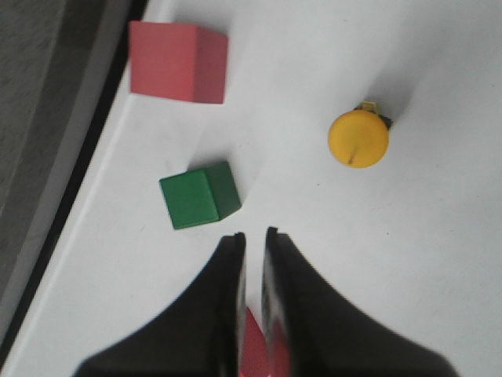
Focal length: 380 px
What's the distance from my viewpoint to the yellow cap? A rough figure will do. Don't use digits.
Twenty-four centimetres
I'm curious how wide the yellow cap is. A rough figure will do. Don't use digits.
Four centimetres
